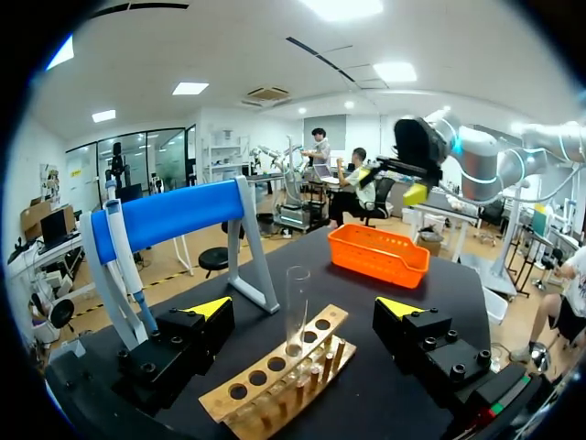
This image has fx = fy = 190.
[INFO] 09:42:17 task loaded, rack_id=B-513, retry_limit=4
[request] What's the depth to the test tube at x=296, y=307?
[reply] About 0.18 m.
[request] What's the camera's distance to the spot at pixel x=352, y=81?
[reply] About 2.69 m.
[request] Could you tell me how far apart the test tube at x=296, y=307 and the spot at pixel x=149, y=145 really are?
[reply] About 6.01 m.
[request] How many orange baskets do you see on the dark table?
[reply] There is one orange basket on the table.
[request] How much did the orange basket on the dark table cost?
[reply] I can't tell the basket's price from a photo.
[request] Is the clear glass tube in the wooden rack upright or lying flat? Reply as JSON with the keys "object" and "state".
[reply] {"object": "clear glass tube", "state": "upright"}
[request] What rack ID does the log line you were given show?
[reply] B-513
